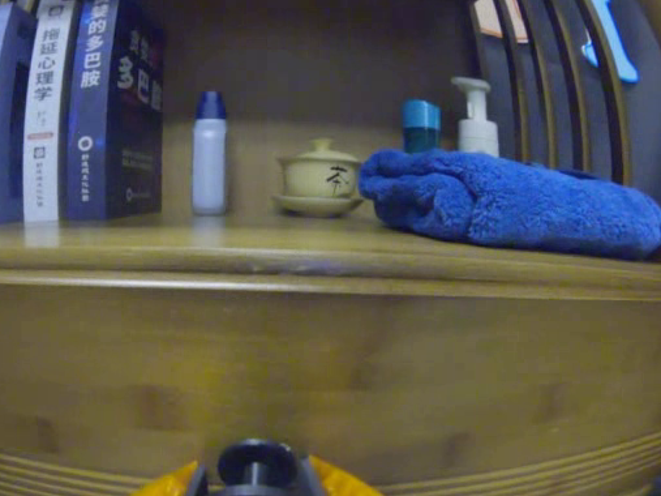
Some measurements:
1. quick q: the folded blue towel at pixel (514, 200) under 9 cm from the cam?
No.
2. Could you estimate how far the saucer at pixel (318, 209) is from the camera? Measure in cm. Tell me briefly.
Roughly 38.3 cm from the viewpoint.
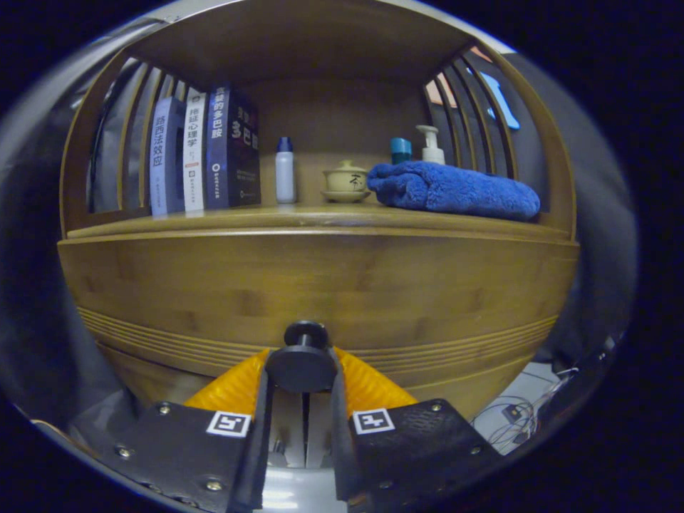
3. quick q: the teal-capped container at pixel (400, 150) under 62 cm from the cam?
Yes.
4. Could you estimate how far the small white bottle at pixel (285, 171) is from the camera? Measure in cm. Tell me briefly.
Roughly 35.9 cm from the viewpoint.
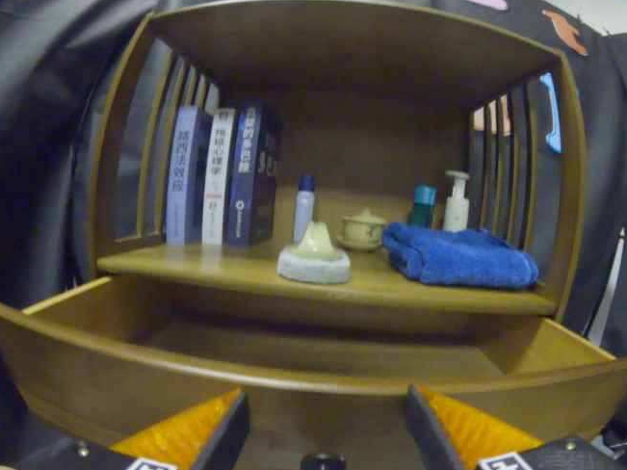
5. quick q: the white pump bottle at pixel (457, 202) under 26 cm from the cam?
No.
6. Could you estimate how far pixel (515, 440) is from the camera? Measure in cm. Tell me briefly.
Roughly 6.6 cm from the viewpoint.
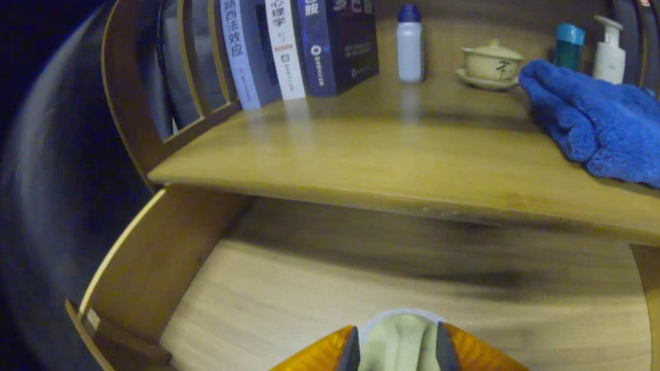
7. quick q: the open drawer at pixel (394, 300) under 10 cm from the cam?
No.
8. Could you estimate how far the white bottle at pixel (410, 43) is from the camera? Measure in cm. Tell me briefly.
Roughly 28.9 cm from the viewpoint.
